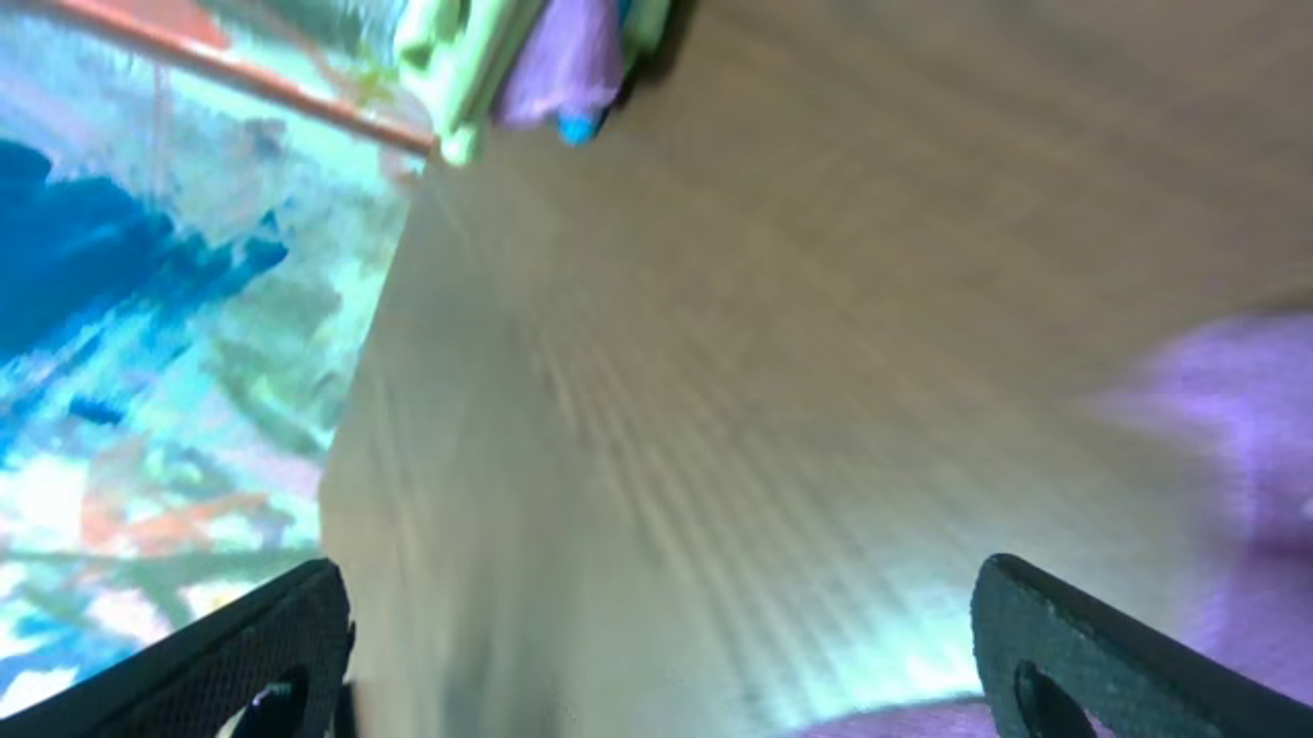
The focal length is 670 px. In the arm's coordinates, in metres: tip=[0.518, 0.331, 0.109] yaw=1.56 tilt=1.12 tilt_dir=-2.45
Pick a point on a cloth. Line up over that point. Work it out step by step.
Cloth: at (458, 42)
Spot straight below the gripper: (1028, 605)
Gap right in the image: about -0.203 m
Gap up in the image: about 0.279 m
Image right, in the arm's axes = (cos(yaw), sin(yaw)) = (cos(1.56), sin(1.56)) = (0.011, 1.000)
Image up, in the arm's axes = (-sin(yaw), cos(yaw)) = (-1.000, 0.011)
Move = gap right * image right + gap up * image up = -0.203 * (0.011, 1.000) + 0.279 * (-1.000, 0.011) = (-0.281, -0.200) m
Target = tip + move = (0.518, 0.331) + (-0.281, -0.200) = (0.237, 0.131) m
Distance to move = sqrt((-0.281)^2 + (-0.200)^2) = 0.345 m
Lined up before moving (within 0.02 m)? 0.345 >= 0.02, so no
